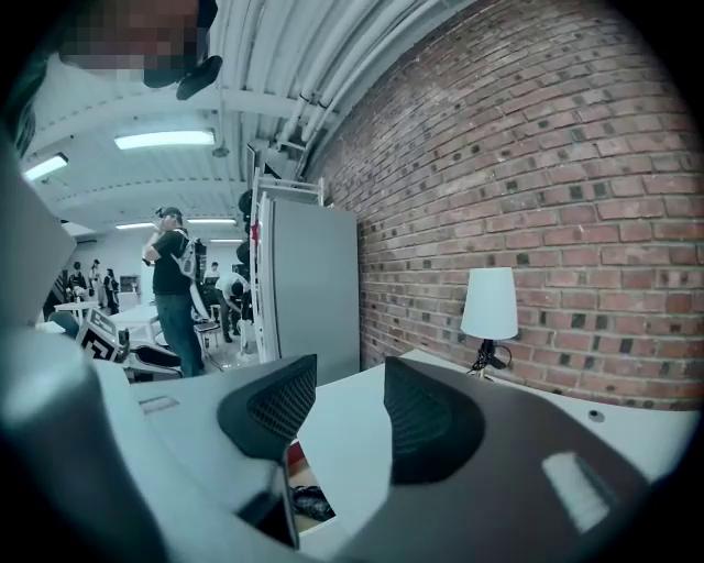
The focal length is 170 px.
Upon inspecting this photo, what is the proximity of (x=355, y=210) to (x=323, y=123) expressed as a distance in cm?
119.3

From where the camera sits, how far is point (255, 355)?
1.873 metres

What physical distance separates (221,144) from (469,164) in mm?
2301

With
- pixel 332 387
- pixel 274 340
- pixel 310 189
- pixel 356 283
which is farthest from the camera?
pixel 310 189

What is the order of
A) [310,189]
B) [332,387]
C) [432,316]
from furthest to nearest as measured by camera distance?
1. [310,189]
2. [432,316]
3. [332,387]

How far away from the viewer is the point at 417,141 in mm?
635

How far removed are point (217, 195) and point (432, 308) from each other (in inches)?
159.39

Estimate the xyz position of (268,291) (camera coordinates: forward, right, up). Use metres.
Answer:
(0.737, -0.369, -0.080)

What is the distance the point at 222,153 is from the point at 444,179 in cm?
215.6

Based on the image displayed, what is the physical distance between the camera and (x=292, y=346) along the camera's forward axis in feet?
2.594

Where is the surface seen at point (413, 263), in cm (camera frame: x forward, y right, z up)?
(73.8, 30.4, 5.4)

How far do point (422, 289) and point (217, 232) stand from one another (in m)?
4.326

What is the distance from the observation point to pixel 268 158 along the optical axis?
163.1cm

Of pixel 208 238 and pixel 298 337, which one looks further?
pixel 208 238

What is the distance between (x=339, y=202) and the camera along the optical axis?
131.3cm

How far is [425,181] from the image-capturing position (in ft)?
2.105

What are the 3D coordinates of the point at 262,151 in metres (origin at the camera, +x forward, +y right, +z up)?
(1.588, -1.017, 1.482)

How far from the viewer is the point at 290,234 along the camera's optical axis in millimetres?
792

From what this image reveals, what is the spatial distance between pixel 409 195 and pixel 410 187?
0.038 metres

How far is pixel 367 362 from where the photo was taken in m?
1.056

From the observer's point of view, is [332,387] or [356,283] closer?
[332,387]

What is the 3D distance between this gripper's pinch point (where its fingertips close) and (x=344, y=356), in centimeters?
96.2

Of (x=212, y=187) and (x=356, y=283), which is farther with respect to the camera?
(x=212, y=187)

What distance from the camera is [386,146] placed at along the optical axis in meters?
0.808

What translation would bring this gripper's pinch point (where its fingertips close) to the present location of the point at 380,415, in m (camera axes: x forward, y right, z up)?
(0.257, 0.094, -0.323)

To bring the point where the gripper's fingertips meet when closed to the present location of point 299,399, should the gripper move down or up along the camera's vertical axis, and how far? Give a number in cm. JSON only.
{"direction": "down", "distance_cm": 1.8}

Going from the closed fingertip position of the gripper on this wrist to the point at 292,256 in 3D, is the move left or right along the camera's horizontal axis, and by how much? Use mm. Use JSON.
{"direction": "left", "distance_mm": 268}
